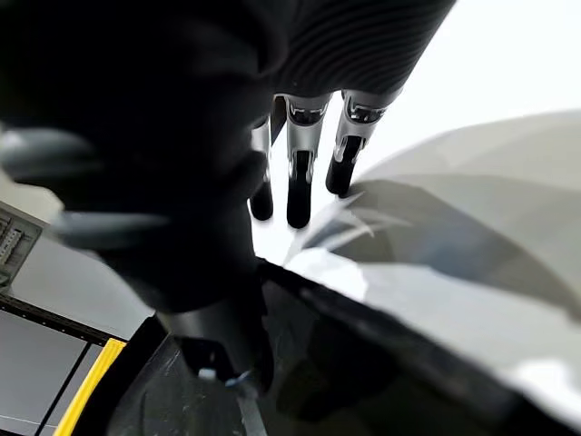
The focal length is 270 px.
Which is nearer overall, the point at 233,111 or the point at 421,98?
the point at 233,111

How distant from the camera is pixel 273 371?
0.204ft

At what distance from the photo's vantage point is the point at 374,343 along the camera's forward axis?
0.197 ft

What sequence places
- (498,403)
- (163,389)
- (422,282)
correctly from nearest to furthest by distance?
(498,403), (422,282), (163,389)

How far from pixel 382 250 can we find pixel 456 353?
33 millimetres

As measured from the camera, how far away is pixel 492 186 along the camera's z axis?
63 millimetres

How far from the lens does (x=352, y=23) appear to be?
0.057 m

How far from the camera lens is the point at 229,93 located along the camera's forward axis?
0.171 ft

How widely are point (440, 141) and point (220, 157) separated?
3.79 inches

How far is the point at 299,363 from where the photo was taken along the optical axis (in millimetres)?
63

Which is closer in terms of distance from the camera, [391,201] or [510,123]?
[510,123]

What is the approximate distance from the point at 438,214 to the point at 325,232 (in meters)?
0.092

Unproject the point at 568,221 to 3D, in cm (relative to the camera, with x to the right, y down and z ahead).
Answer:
(5.4, -0.1, 5.0)

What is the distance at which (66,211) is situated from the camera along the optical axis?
0.184 ft

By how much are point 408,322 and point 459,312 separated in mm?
11

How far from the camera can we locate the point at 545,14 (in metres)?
0.096

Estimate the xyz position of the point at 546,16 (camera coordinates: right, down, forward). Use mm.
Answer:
(98, -78, 95)

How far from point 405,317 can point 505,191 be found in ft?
0.119

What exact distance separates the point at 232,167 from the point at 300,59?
0.031 m

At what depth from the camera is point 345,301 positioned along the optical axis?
66 millimetres

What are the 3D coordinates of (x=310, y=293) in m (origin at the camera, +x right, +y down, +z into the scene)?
(0.007, 0.016, 0.068)

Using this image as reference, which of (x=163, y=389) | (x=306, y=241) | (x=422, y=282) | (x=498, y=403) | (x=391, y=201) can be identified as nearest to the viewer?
(x=498, y=403)

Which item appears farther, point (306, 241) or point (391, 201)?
point (306, 241)
